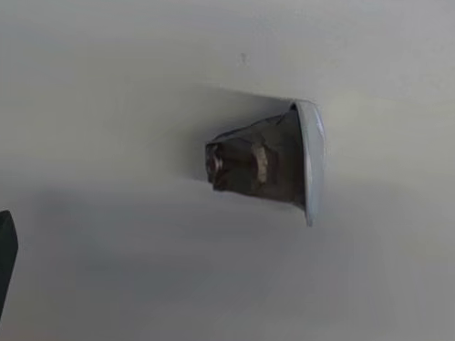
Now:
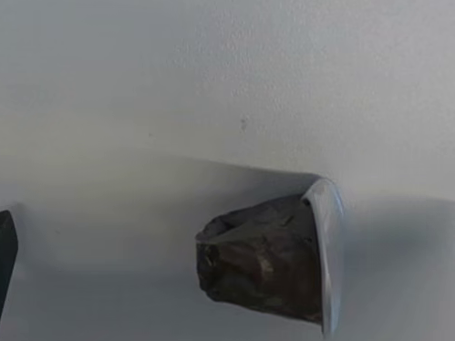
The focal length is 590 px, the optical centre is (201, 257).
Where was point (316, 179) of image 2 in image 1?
[304, 101]
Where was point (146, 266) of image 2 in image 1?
[161, 178]
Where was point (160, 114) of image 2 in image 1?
[176, 48]
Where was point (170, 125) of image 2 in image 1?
[183, 57]
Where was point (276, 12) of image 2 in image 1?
out of view
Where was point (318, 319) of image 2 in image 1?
[302, 202]
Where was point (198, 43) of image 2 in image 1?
out of view
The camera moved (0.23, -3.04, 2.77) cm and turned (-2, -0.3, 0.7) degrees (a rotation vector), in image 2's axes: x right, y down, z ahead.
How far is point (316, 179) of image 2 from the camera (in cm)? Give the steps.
Match in image 1: (304, 101)
Lens distortion: small
Without the rotation = (304, 101) rotated by (2, 0.3, -0.7) degrees = (306, 77)
Shift in y = 77 - 179 = -102 px
Pixels from centre = 77 - 257 = -180 px
Depth = (focal length × move down - pixels from centre × move ahead) / shift = (590 × (-3.04) - (-180) × 2.77) / (-102) = (-1793.6 - (-498.6)) / (-102) = -1295 / (-102) = 12.7 cm
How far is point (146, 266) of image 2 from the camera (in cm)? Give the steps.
Match in image 1: (161, 178)
Lens distortion: small
Without the rotation = (161, 178) rotated by (2, 0.3, -0.7) degrees = (163, 157)
Shift in y = 157 - 266 = -109 px
Pixels from centre = 157 - 257 = -100 px
Depth = (focal length × move down - pixels from centre × move ahead) / shift = (590 × (-3.04) - (-100) × 2.77) / (-109) = (-1793.6 - (-277)) / (-109) = -1516.6 / (-109) = 13.9 cm
